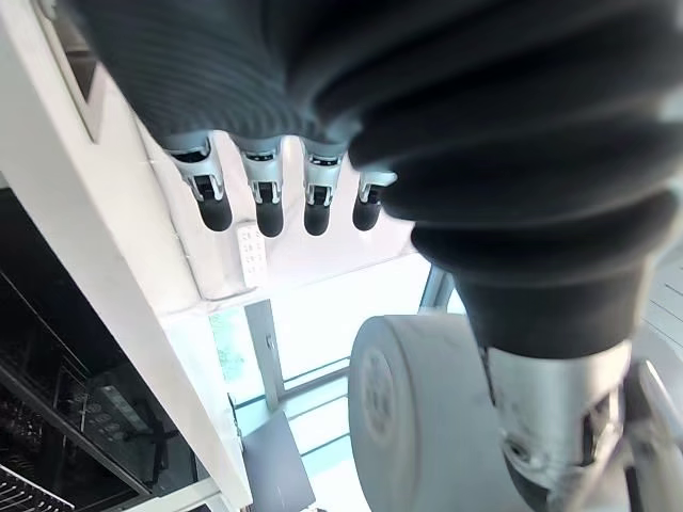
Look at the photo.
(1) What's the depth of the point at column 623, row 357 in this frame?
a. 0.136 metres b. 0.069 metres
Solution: b.
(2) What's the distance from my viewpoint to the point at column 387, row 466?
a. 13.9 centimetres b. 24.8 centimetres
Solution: a.
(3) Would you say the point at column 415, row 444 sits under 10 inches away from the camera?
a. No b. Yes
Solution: b.
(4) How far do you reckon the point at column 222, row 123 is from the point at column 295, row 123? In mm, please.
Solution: 20 millimetres
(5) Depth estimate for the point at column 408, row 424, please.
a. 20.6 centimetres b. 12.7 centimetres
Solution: b.
